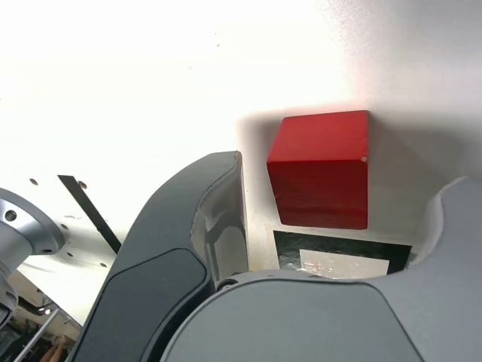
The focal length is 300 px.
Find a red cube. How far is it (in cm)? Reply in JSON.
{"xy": [318, 154], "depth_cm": 11.5}
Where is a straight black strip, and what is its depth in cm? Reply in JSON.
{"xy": [69, 181], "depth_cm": 25.9}
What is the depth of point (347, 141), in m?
0.12
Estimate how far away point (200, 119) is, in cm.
17.1
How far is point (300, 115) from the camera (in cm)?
14.9
